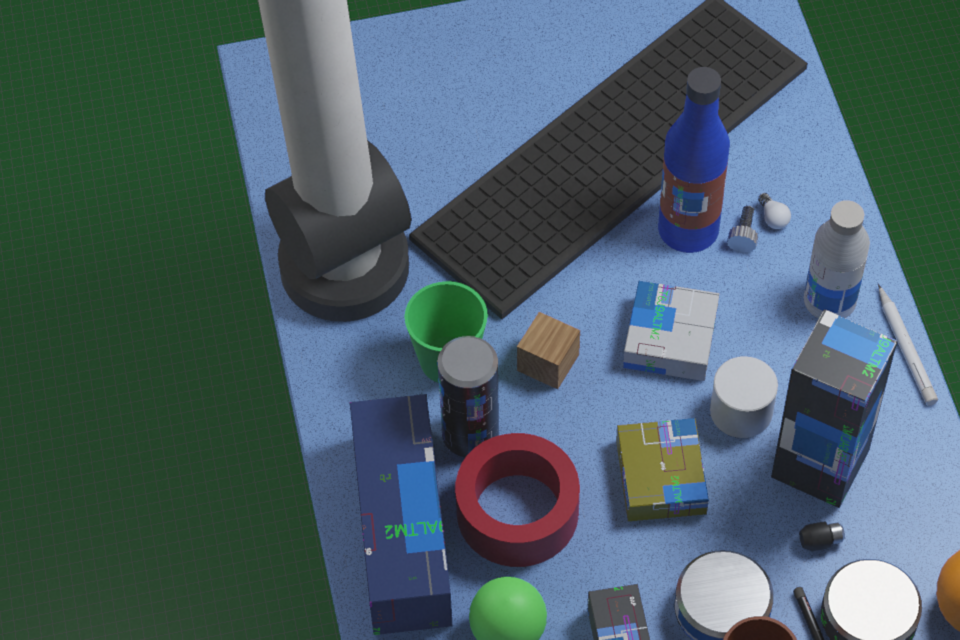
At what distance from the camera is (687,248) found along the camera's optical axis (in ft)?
7.379

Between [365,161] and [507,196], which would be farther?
[507,196]

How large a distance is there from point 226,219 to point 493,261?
1071 mm

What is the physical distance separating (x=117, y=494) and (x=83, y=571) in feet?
0.379

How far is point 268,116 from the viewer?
2.353 m

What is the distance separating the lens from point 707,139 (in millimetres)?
2120

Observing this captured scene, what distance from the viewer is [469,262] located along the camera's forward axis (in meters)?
2.233

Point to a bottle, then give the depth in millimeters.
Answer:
(837, 262), 2128 millimeters

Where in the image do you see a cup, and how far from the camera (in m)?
[442, 320], 2.185 m

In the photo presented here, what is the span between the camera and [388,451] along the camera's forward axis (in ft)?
6.776

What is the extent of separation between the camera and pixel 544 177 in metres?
2.289

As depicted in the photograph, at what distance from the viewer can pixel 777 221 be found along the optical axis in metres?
2.250

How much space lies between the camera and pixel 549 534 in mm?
2039

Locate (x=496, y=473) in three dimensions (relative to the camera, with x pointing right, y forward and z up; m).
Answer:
(0.015, 2.112, -0.140)

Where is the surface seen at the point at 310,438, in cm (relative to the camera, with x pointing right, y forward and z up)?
(-15.7, 215.1, -11.0)

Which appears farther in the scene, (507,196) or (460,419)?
(507,196)

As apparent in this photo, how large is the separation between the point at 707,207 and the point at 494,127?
263 mm

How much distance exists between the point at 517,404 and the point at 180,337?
3.491ft
